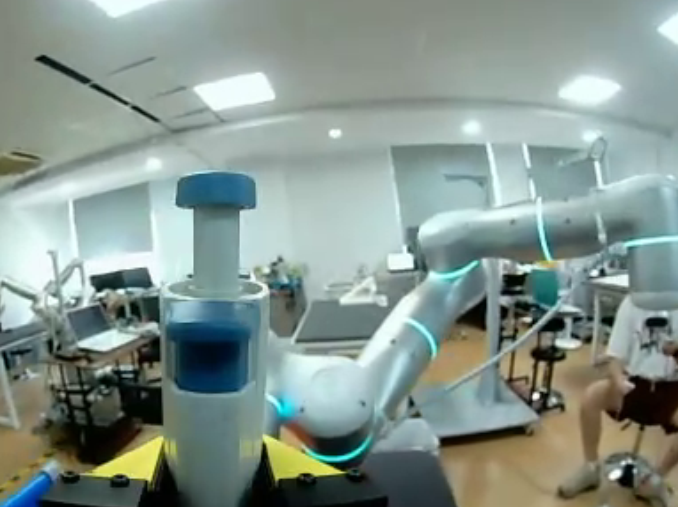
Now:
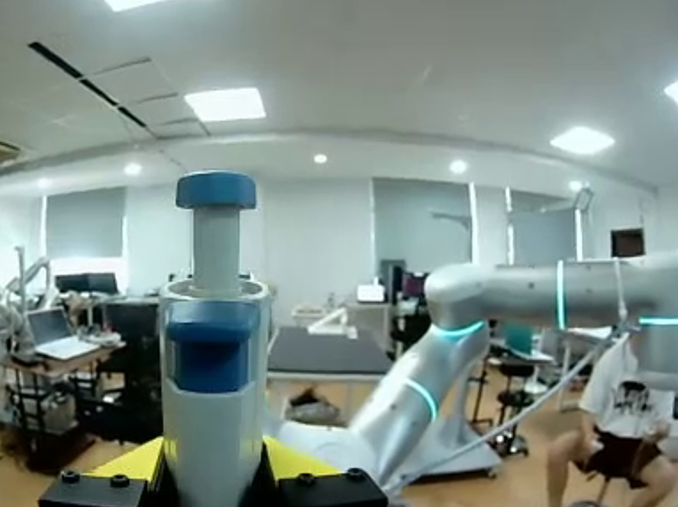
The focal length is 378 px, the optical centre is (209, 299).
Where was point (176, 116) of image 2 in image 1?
[188, 108]
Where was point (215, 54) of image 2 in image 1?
[216, 44]
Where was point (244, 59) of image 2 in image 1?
[244, 46]
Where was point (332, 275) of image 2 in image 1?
[361, 247]
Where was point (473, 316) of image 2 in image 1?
[465, 257]
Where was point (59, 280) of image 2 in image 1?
[94, 280]
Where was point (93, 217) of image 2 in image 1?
[120, 214]
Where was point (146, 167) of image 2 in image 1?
[166, 161]
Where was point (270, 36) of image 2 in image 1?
[266, 21]
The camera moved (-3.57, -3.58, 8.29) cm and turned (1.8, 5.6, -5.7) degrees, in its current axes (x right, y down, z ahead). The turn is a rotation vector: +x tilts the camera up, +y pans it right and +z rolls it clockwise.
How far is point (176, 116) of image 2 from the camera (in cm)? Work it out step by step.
Same point in image 1: (188, 108)
Lens distortion: too large to triangulate
Depth ≈ 317.2 cm
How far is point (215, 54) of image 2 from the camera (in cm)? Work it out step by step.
Same point in image 1: (216, 44)
Lens distortion: too large to triangulate
Depth ≈ 207.1 cm
